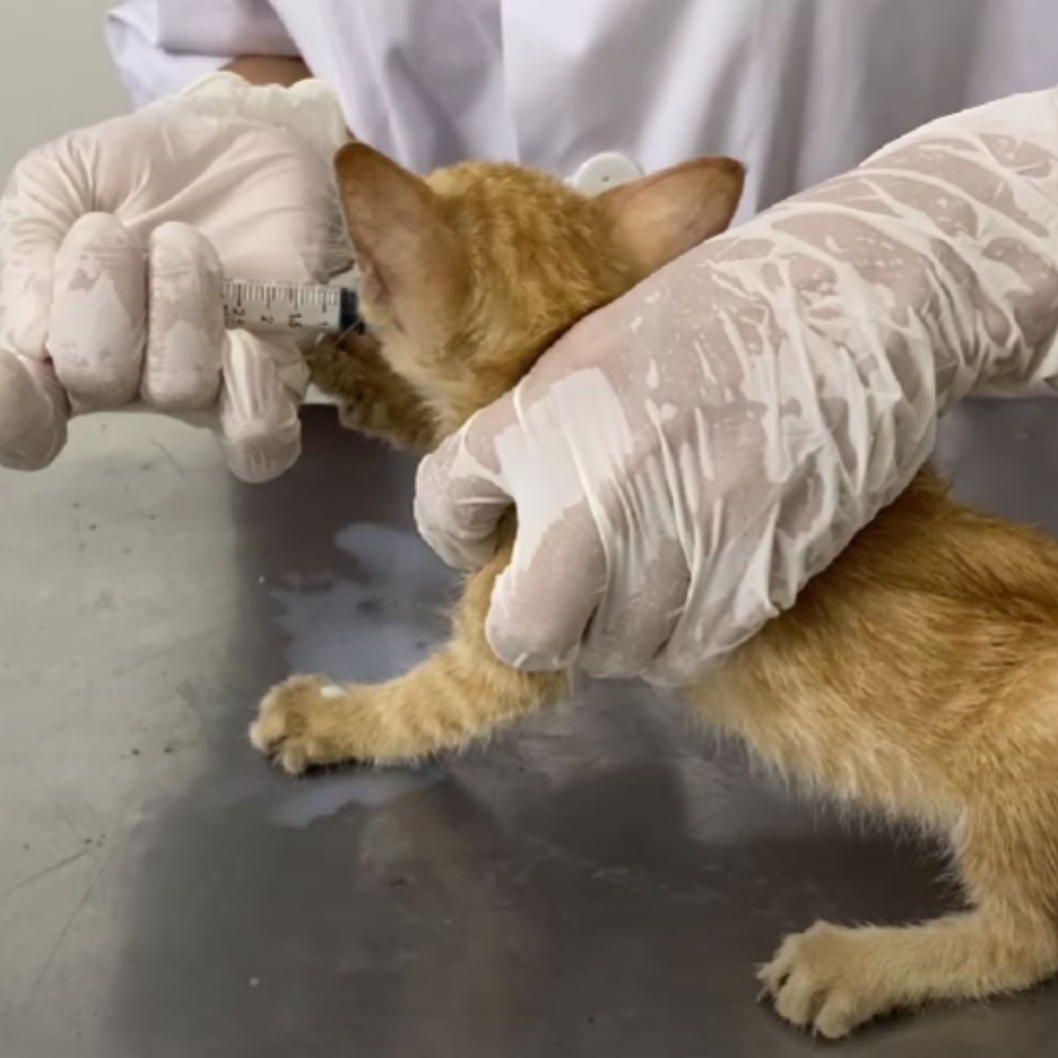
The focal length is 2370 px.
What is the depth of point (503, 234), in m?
0.50
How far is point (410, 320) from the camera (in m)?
0.50
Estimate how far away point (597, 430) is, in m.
0.47
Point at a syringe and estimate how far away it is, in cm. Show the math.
Position in the image: (290, 307)
Endpoints: (224, 301), (359, 311)
Apparent span = √((359 - 224)² + (311 - 301)²) = 135 px
Physical span ≈ 3.0 cm
Depth = focal length × physical span / apparent span = 2370 × 3.0 / 135 = 52.7 cm
